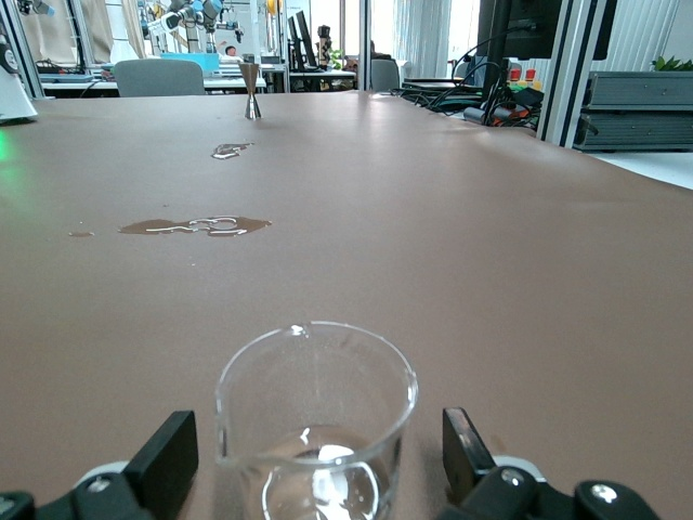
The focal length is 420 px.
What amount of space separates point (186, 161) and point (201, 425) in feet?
1.592

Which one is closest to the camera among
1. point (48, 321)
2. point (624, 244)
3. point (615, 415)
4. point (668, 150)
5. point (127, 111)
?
point (615, 415)

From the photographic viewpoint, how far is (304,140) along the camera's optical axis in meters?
0.722

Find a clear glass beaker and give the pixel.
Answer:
[315, 427]

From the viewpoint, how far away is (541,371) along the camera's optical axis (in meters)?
0.198

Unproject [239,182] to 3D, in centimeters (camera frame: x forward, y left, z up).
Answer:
(48.2, 12.6, 9.1)

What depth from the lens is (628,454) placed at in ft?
0.513

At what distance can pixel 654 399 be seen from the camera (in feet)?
0.595

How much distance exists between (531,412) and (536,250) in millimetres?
173

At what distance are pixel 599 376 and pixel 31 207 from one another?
48.7 cm

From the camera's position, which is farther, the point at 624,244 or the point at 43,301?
the point at 624,244

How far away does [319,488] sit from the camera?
0.141 metres

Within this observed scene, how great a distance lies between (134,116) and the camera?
1.006 m

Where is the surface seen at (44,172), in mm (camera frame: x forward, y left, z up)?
(525, 385, 113)

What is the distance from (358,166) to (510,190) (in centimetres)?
19.6

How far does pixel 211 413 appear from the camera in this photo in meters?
0.174

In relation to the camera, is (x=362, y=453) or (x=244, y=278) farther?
(x=244, y=278)

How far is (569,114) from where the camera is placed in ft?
1.980
